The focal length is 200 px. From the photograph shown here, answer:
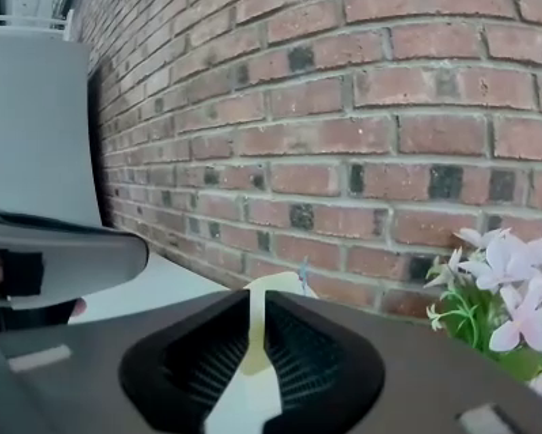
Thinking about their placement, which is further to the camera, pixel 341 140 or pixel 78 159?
pixel 78 159

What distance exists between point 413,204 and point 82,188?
900 mm

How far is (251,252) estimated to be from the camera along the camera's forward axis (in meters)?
0.375

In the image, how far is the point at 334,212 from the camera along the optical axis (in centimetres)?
27.8

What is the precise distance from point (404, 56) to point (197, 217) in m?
0.443

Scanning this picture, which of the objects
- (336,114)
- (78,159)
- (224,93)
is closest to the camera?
(336,114)

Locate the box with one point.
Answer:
[277,283]

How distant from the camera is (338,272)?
11.86 inches

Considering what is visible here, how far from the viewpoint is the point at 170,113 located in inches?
15.10

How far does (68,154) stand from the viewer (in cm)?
48.9

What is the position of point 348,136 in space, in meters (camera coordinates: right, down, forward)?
(0.099, -0.099, 0.239)

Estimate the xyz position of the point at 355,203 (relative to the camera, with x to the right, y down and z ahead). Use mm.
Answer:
(111, -16, 261)

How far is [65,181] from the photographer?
19.61 inches

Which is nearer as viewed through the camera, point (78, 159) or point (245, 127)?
point (245, 127)

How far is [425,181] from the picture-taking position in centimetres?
21.1

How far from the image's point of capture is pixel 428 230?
22.4 centimetres

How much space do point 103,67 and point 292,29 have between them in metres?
0.781

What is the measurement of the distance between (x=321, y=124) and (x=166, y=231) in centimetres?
46.3
